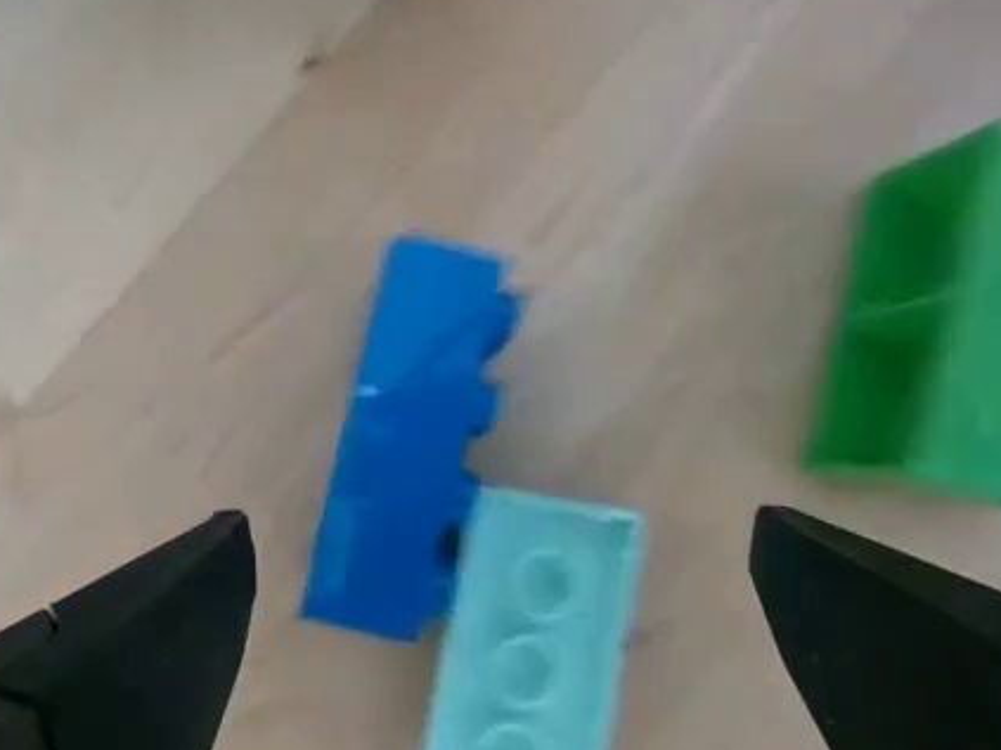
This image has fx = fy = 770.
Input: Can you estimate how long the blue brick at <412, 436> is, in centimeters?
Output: 6.7 cm.
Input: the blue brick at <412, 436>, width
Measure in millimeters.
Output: 21 mm.
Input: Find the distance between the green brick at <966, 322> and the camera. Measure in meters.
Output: 0.126 m.
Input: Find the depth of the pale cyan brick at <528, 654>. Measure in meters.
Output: 0.143 m.
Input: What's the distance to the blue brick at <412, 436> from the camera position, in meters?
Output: 0.125 m.
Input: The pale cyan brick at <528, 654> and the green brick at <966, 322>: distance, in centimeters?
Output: 9.4 cm.
